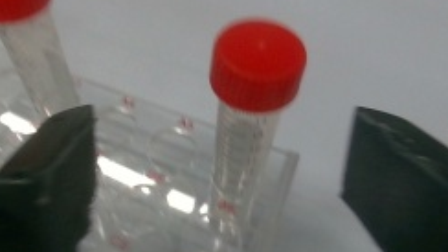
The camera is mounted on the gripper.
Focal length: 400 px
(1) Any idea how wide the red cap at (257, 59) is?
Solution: That'd be about 1.9 cm.
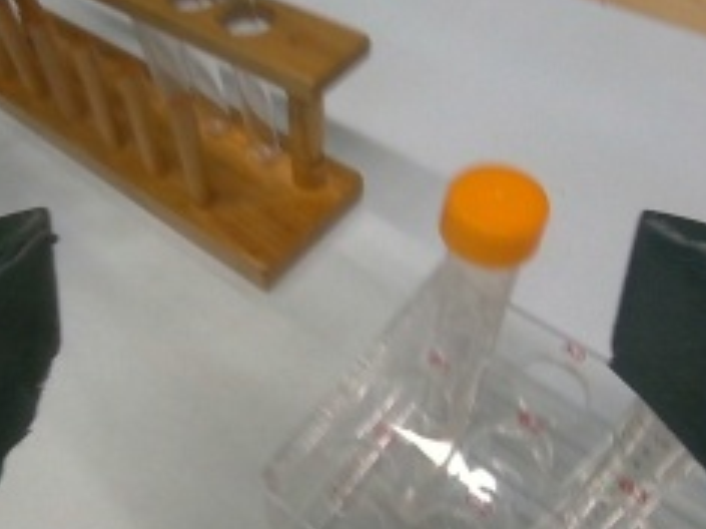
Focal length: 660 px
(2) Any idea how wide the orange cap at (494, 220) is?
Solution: That'd be about 2.0 cm.
